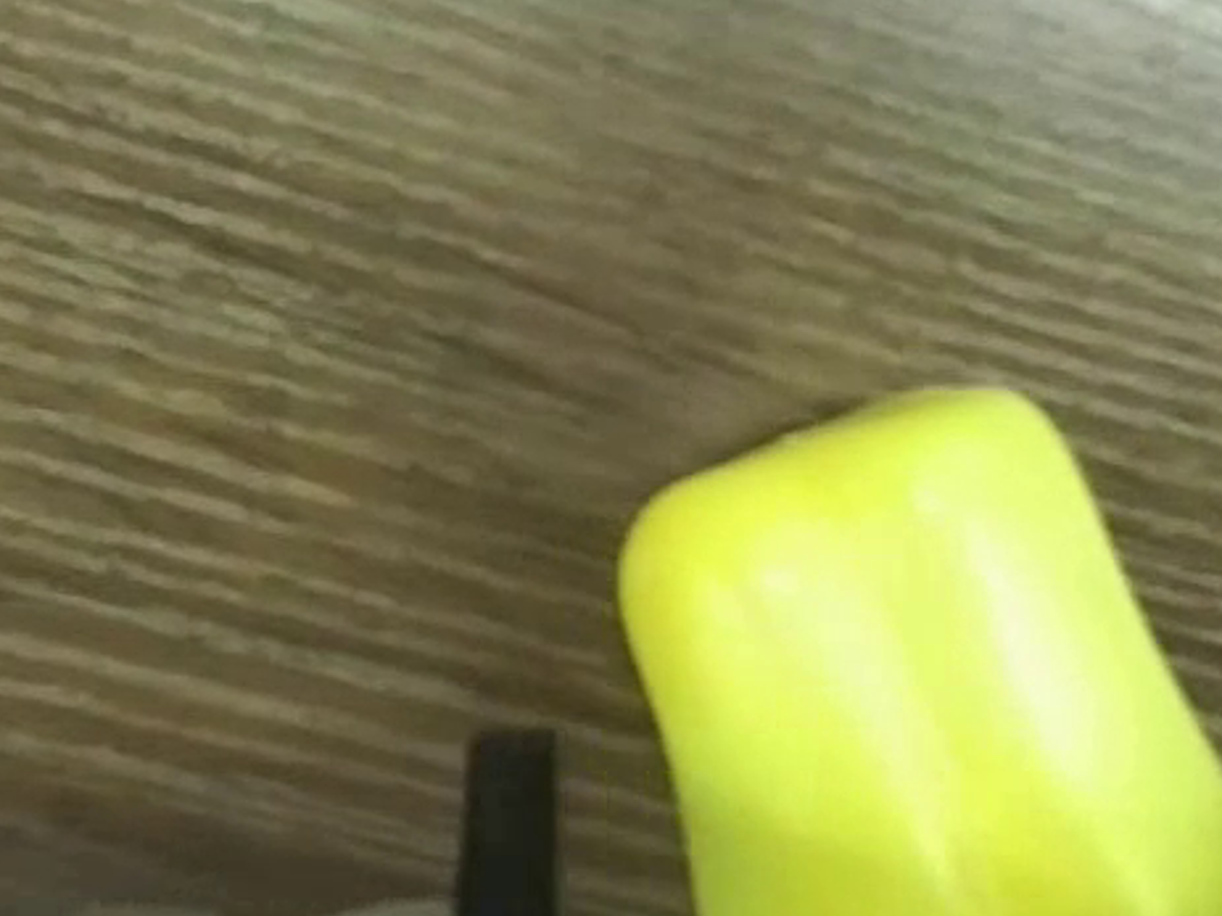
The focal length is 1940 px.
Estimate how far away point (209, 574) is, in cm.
17.7
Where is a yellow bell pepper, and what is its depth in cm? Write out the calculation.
Location: (988, 896)
Endpoints: (693, 870), (1173, 676)
Apparent size = sqrt((1173 - 693)**2 + (870 - 676)**2) = 518 px
Actual size ~ 4.2 cm
Depth = focal length * actual size / apparent size = 1940 * 4.2 / 518 = 15.7 cm
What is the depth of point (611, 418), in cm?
17.5
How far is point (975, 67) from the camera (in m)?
0.172
